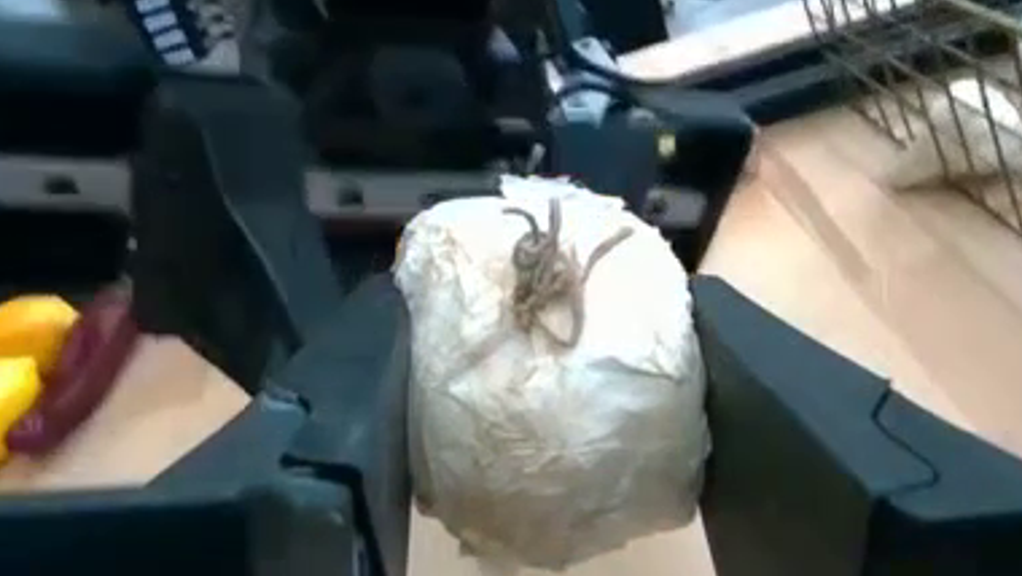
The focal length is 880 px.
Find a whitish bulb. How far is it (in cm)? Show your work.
Pixel: (953, 152)
Edges: (948, 87), (962, 177)
Size in the image = sqrt((962 - 948)^2 + (177 - 87)^2) = 91 px
Actual size ≈ 4.5 cm
Distance from the camera = focal length * actual size / size in the image = 880 * 4.5 / 91 = 43.5 cm
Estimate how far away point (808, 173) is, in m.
0.48
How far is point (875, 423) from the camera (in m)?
0.07
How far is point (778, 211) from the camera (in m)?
0.46
